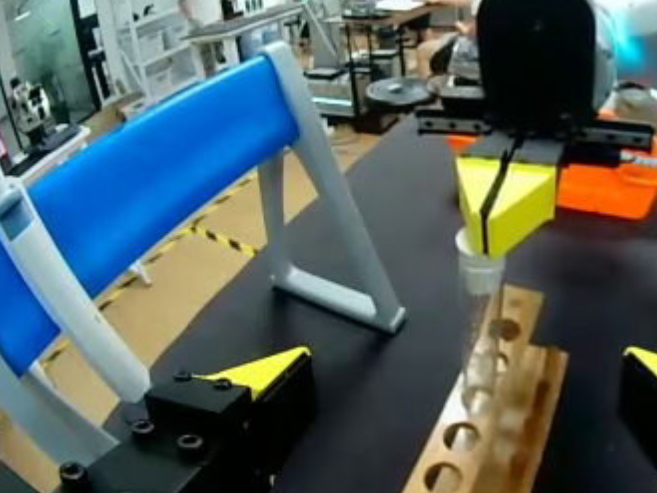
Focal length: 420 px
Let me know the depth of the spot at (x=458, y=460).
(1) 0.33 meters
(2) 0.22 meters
(2) 0.22 meters

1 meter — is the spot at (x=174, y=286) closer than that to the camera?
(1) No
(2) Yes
(1) No

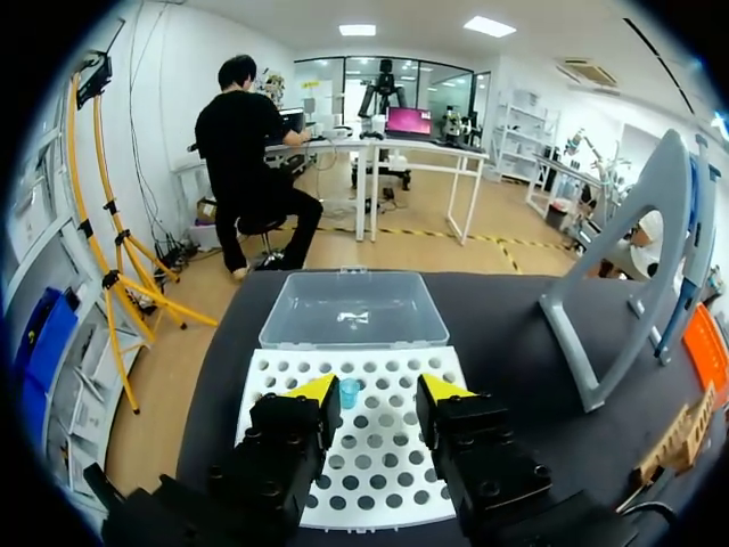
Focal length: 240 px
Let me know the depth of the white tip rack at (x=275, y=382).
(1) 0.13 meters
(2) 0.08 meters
(1) 0.13 meters

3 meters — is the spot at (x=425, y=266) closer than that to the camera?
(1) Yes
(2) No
(1) Yes

